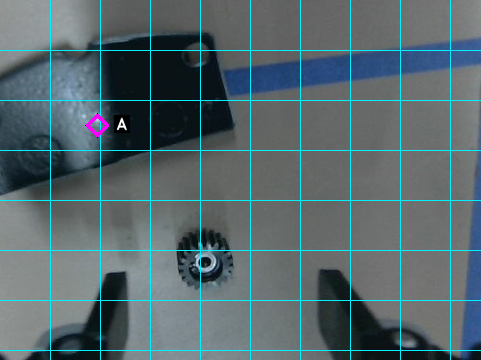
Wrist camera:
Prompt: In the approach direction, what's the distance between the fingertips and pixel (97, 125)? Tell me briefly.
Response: Approximately 0.9 centimetres.

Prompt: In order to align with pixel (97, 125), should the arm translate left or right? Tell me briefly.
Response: I'm going with left.

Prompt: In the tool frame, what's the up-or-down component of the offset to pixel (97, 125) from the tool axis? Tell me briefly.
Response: I'd say 5.9 centimetres up.

